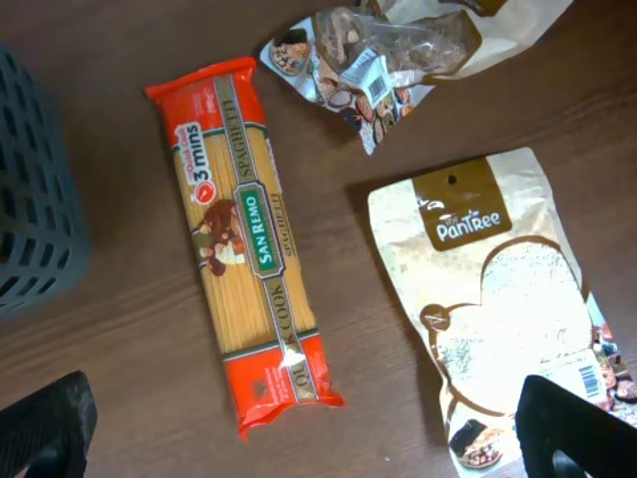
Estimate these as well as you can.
What distance separates pixel 361,282 from the camera?
(1) 368 mm
(2) 594 mm
Answer: 1
How far does pixel 589,442 lie from the point of view of this shot?
(1) 72 mm
(2) 121 mm
(3) 203 mm
(4) 339 mm
Answer: 1
What depth does the camera see pixel 636,321 at?
(1) 1368 mm
(2) 693 mm
(3) 352 mm
(4) 2698 mm
Answer: 3
What depth does the camera see pixel 624,276 at?
(1) 871 mm
(2) 558 mm
(3) 358 mm
(4) 229 mm
Answer: 3
Determine the distance from pixel 61,132 to pixel 624,276.
(1) 1041 mm
(2) 2100 mm
(3) 516 mm
Answer: 3
what is distance between pixel 361,282 and pixel 177,230
(1) 22 mm
(2) 86 mm
(3) 170 mm
(4) 44 mm
Answer: 3
What is the distance between pixel 636,321 and pixel 589,442, measured point to point?
(1) 216 mm
(2) 352 mm
(3) 931 mm
(4) 572 mm
Answer: 2
